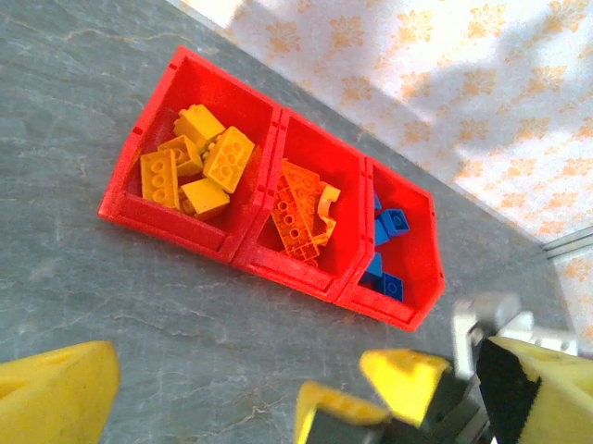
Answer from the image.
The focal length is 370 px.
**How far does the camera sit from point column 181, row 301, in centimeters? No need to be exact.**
about 33 centimeters

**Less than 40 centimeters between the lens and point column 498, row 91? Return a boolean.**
false

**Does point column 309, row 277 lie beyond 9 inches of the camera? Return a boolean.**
true

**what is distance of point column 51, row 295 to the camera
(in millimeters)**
about 276 millimeters

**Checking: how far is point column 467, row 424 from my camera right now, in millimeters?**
about 189 millimeters

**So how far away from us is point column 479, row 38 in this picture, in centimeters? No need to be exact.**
about 51 centimeters

